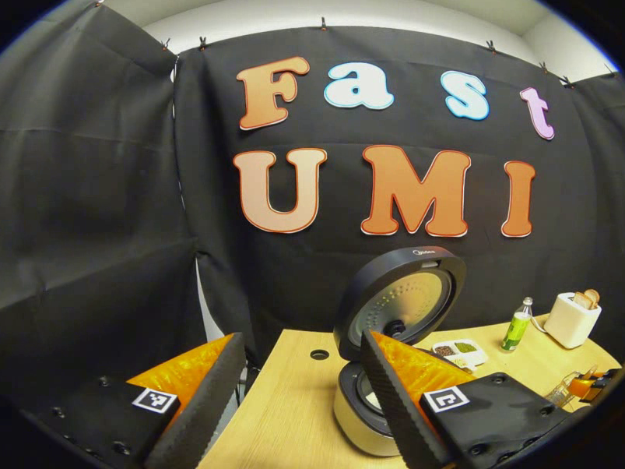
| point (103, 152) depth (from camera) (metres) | 0.494 |
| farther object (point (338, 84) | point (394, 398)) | point (338, 84) |
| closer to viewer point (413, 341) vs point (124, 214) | point (413, 341) |
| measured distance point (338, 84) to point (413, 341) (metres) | 0.902 |
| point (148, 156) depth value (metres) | 0.698 |
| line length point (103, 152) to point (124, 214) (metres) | 0.232 |
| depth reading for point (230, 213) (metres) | 0.951 |
